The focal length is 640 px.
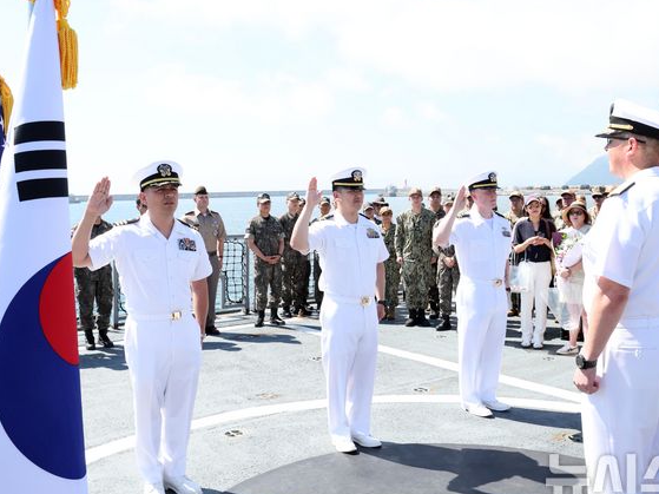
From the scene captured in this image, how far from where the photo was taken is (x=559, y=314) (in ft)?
26.2

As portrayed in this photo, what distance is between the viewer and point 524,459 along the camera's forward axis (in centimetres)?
441

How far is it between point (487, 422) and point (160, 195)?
3167mm

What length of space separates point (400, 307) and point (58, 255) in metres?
9.40

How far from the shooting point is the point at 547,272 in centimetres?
813

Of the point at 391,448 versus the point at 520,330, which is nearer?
the point at 391,448

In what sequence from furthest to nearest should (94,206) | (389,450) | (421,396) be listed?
(421,396)
(389,450)
(94,206)

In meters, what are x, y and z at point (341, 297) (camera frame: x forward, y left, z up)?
(4.69, -0.09, -0.37)

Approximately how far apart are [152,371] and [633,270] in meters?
2.64

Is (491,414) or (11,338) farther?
(491,414)

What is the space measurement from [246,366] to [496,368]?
2791 mm

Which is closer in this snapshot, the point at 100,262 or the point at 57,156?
the point at 57,156

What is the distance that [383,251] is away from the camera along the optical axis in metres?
5.06

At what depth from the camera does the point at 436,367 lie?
22.8 feet

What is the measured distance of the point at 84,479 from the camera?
2.23m

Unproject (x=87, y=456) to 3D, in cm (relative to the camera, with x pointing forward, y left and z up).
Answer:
(450, 169, -147)

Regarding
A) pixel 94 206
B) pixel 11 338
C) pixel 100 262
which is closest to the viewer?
pixel 11 338

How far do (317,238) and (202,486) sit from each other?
1.85 meters

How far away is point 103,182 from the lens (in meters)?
3.16

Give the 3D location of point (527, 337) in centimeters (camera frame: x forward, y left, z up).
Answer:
(802, -247, -113)

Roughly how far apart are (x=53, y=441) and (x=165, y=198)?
197 centimetres

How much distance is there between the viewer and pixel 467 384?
5.48 m

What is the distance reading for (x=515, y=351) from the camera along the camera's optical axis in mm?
7792
